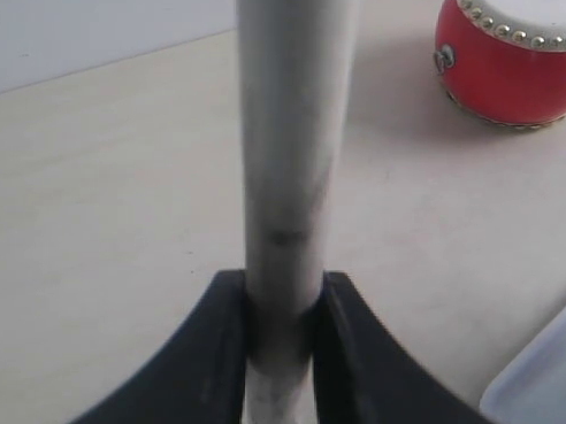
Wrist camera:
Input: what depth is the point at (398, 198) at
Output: 17.8 inches.
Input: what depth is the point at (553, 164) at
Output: 18.1 inches.
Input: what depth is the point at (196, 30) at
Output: 22.0 inches.
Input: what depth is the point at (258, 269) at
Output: 3.8 inches.
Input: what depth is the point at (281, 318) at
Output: 4.1 inches.
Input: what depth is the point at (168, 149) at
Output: 19.5 inches.
